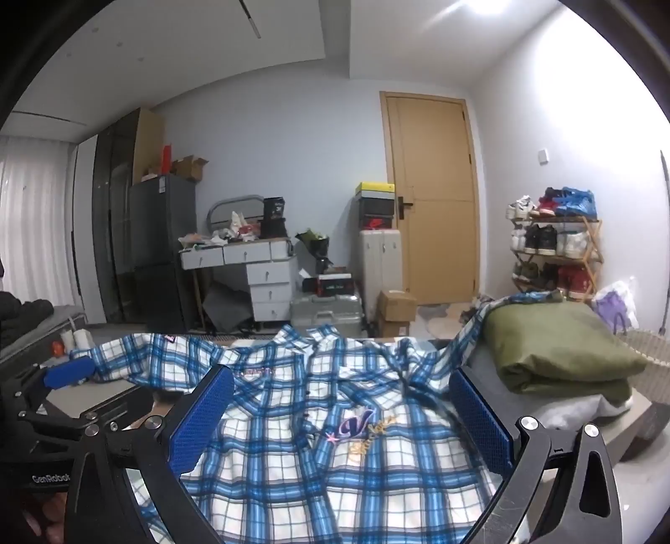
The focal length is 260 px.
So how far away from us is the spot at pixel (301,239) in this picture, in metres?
~2.018 metres
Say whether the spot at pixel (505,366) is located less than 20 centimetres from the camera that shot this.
nope
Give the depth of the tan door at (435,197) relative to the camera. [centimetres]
~208.6 centimetres
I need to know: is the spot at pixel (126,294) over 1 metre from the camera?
yep
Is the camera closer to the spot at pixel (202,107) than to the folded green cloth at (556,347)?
nope
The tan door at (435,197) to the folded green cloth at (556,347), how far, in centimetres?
~212.6 centimetres
